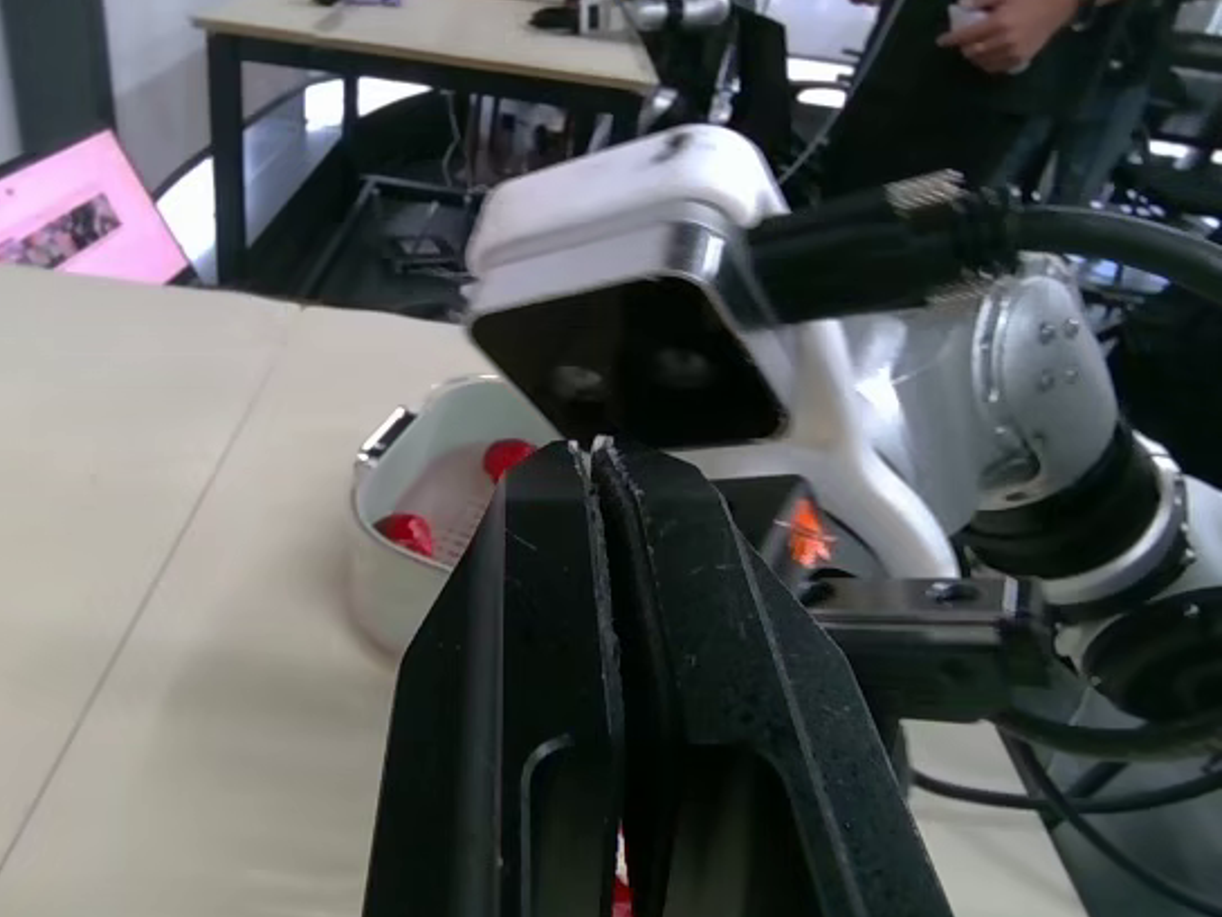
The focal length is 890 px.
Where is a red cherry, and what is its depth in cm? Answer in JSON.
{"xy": [409, 531], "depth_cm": 37.1}
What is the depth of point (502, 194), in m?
0.139
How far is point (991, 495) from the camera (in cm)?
24.5
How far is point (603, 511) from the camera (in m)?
0.080
